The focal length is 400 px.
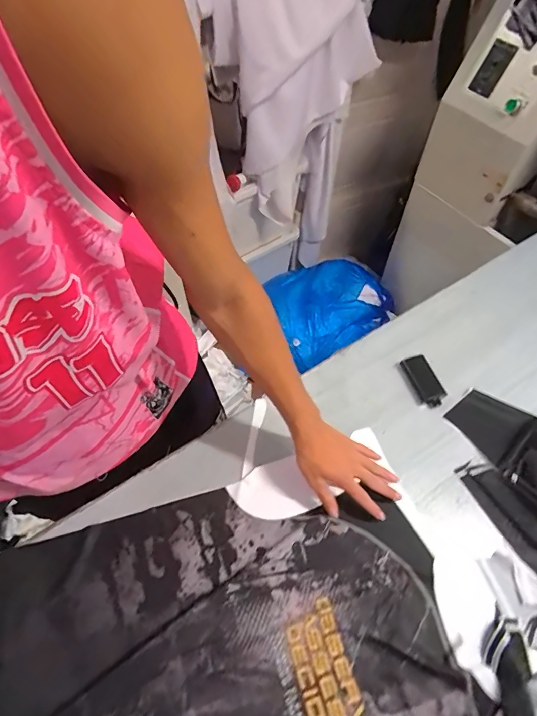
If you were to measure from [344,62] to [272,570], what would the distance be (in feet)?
4.205

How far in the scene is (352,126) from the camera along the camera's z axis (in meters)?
1.584

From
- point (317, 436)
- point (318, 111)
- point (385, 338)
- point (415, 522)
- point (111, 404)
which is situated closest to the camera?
point (111, 404)

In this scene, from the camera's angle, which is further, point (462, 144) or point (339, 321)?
point (339, 321)

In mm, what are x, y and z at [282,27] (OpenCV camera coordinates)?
(34, -803, 980)

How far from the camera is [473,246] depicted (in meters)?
1.165

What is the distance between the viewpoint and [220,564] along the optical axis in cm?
55.0

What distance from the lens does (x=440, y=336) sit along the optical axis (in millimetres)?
763

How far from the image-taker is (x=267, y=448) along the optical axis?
0.640 meters

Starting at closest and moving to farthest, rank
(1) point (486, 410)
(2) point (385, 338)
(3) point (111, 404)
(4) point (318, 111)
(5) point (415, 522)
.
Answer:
(3) point (111, 404) → (5) point (415, 522) → (1) point (486, 410) → (2) point (385, 338) → (4) point (318, 111)

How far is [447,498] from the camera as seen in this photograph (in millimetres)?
607

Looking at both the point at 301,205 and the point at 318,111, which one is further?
the point at 301,205

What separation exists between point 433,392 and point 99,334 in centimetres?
56.9

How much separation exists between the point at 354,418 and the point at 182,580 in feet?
1.158

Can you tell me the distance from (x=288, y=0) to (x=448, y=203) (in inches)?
25.65

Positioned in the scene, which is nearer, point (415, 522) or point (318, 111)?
point (415, 522)

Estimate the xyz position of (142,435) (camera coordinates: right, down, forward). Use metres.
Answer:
(-0.181, 0.111, 0.580)

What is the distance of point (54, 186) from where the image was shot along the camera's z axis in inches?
8.03

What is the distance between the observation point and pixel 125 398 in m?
0.498

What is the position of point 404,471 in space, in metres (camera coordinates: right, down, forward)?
(0.213, 0.178, 0.633)

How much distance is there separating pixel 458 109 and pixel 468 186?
190mm

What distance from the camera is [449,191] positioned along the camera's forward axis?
1.146 meters

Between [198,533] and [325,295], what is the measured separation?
981mm
